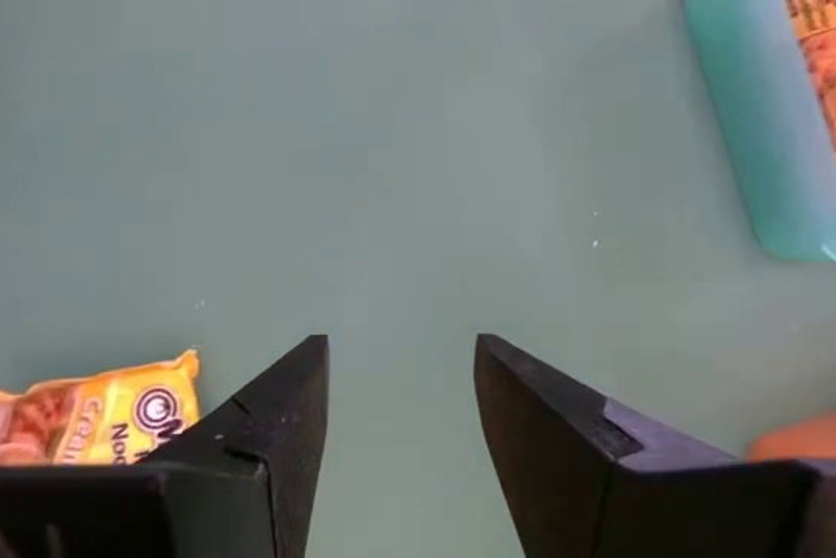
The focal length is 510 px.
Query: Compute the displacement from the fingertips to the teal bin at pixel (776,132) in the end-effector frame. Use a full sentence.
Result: Along the gripper's own axes, the teal bin is offset from the fingertips by 19 centimetres right, 4 centimetres up and 16 centimetres forward.
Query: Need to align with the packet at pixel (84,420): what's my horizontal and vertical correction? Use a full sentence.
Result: To point right at the packet at pixel (84,420), I need to shift 15 centimetres left and 10 centimetres down.
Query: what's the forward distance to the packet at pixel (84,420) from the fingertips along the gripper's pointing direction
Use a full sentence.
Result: The axial distance from the jaws to the packet at pixel (84,420) is 12 centimetres.
